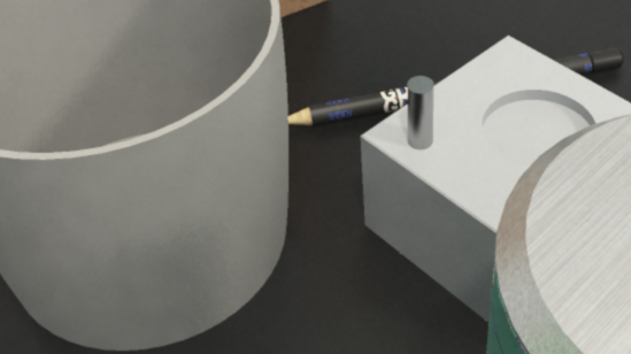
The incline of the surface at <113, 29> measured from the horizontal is 86 degrees.
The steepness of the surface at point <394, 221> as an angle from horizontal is 90 degrees.
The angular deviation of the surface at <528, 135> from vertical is 90 degrees.
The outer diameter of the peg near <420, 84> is 7 mm.
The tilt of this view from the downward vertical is 44 degrees.
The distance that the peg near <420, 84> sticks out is 21 mm.
